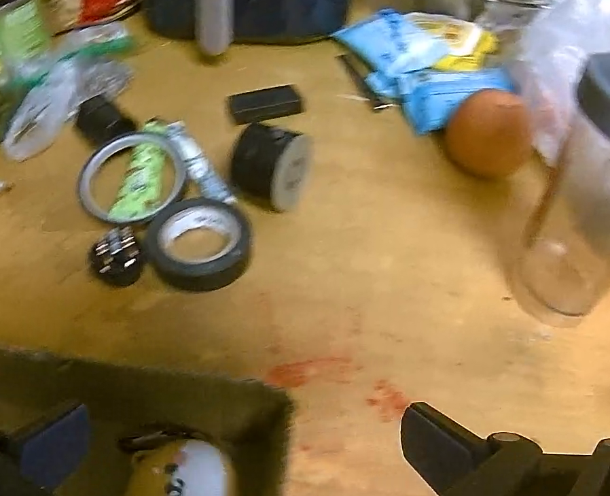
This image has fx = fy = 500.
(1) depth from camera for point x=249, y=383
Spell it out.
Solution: Two hundred thirteen millimetres.
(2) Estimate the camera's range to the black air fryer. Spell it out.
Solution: No black air fryer in view.
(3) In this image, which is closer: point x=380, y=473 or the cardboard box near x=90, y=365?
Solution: The cardboard box near x=90, y=365.
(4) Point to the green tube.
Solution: x=131, y=175
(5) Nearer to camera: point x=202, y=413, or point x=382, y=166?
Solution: Point x=202, y=413.
